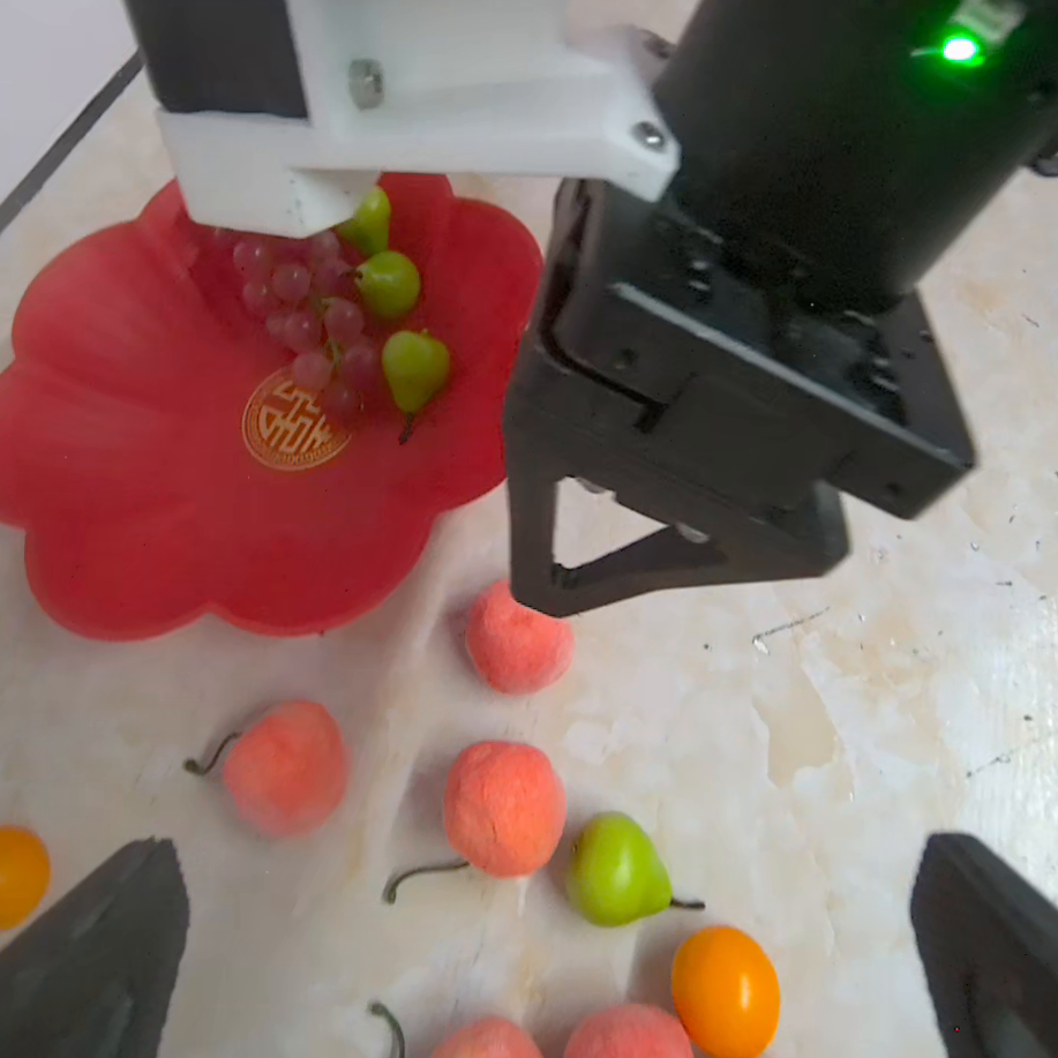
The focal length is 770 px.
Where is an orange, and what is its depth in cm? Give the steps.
Position in the image: (725, 975)
Endpoints: (673, 995), (779, 995)
Span in the image = 779 - 673 = 106 px
True span ≈ 3.2 cm
Depth = focal length · true span / span in the image = 770 · 3.2 / 106 = 23.2 cm
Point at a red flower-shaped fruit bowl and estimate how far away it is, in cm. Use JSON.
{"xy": [178, 480], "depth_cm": 36.3}
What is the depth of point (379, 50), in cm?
13.3
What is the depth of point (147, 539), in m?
0.331
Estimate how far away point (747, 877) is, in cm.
27.1
